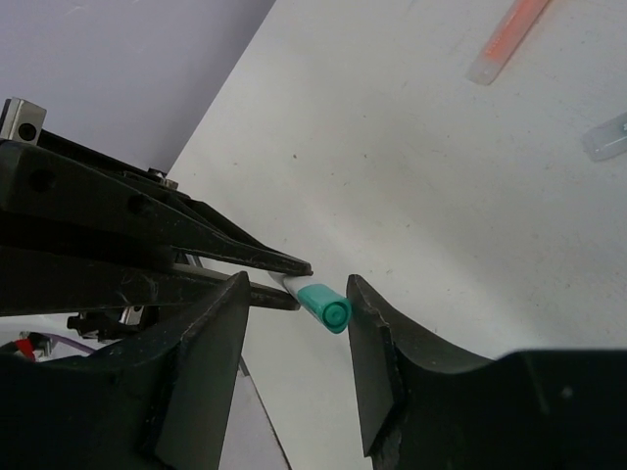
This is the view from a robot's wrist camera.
Comparing how far the point at <16, 120> and the point at <532, 452> are from the camera, the farther is the point at <16, 120>.
Between the point at <186, 51> and the point at <227, 445>, the lens is nearest to the point at <227, 445>.
In camera coordinates, the point at <432, 257> has a depth of 326 millimetres.
The point at <227, 445> and the point at <16, 120> sit about 408 millimetres from each other.
The camera's distance to the point at <234, 24> comes out to 621 millimetres.
